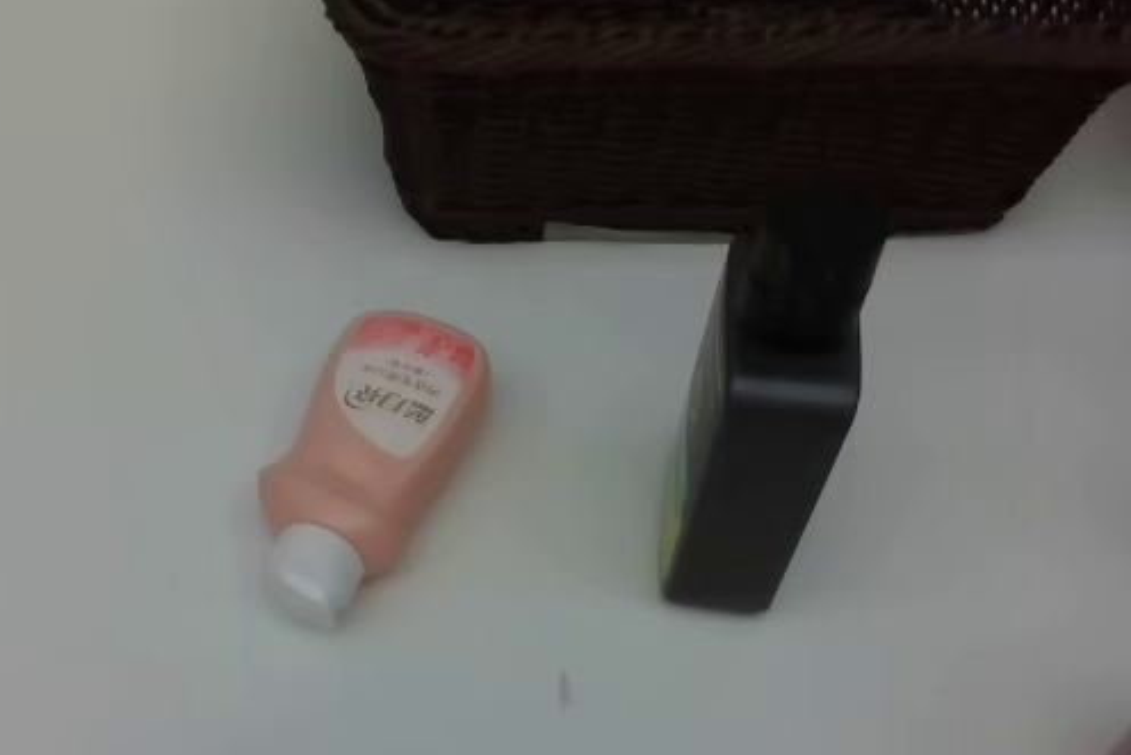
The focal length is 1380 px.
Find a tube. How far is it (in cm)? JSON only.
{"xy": [375, 457], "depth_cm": 42.7}
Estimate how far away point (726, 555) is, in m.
0.404
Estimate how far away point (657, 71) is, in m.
0.455
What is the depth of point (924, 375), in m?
0.496
